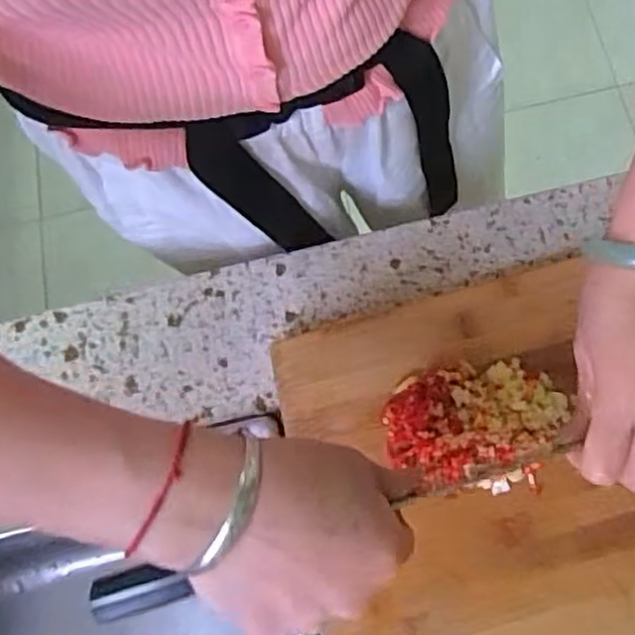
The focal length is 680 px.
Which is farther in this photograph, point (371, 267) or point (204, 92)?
point (371, 267)

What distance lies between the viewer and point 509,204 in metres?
0.487

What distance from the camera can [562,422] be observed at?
41.9 cm

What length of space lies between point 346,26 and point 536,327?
0.253 metres

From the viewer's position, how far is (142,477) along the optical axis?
272mm

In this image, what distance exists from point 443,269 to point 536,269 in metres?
0.068

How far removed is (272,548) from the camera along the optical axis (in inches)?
11.64

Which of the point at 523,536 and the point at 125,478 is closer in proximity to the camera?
the point at 125,478

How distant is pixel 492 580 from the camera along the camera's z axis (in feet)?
1.380

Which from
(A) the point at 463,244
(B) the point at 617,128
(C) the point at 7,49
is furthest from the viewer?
(B) the point at 617,128

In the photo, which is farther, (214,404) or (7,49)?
(214,404)

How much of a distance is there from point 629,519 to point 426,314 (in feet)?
0.604

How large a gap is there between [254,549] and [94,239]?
4.074 ft

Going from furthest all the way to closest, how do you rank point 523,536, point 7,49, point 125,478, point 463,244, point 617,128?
1. point 617,128
2. point 463,244
3. point 523,536
4. point 7,49
5. point 125,478

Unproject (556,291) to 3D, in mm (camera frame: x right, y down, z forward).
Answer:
(174, -20, 470)

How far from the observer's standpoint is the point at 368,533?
0.310 metres

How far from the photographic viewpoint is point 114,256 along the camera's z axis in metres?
1.423

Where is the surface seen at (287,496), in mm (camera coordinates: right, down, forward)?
(-8, 70, 296)

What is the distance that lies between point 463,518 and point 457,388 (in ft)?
0.258

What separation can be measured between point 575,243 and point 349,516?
273 millimetres

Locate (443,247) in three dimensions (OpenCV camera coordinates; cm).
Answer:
(9.4, -5.3, 48.9)

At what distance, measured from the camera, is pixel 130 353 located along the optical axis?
0.521 m

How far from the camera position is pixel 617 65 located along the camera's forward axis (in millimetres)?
1278
